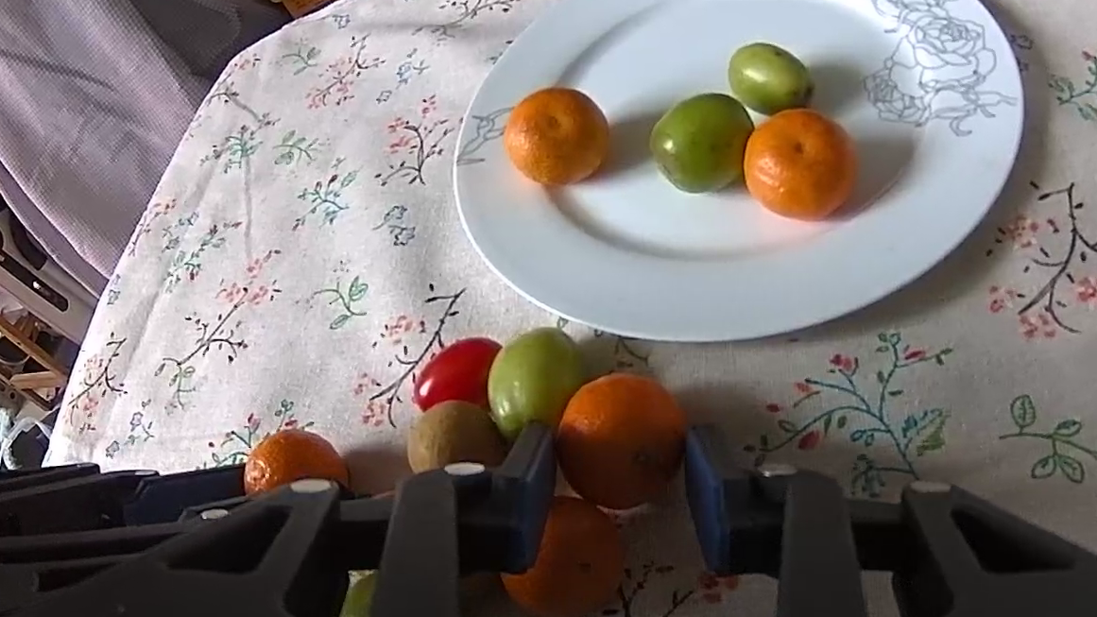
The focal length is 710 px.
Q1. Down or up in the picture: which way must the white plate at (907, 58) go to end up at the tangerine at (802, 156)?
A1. down

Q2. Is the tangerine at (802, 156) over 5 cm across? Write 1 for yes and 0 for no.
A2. 0

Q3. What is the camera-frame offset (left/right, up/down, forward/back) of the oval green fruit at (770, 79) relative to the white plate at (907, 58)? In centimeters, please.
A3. 5.5 to the left, 1.5 down and 1.1 back

